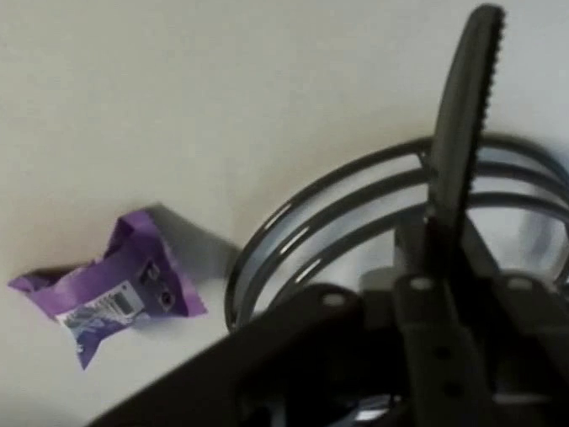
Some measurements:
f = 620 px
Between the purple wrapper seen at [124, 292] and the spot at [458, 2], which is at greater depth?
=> purple wrapper seen at [124, 292]
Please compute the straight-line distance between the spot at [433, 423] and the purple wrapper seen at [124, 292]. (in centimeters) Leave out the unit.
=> 16.4
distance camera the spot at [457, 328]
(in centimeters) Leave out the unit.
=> 10.5
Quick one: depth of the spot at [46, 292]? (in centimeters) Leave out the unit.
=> 22.7
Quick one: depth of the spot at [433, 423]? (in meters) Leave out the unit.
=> 0.080
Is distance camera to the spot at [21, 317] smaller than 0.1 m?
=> No
